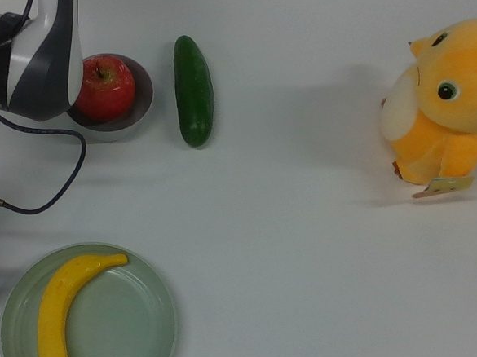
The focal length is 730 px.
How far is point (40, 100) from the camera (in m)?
0.722
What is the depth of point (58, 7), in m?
0.714
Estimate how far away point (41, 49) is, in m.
0.710
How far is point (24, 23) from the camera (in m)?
0.723
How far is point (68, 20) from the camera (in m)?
0.720
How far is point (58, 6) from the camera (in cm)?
71.4
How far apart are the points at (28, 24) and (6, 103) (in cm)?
8.1
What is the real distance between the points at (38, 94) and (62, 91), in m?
0.024
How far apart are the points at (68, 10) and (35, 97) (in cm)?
9.2
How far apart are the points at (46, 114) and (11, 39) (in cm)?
8.3
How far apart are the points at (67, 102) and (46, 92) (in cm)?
3.4
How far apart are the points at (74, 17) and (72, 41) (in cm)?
2.7
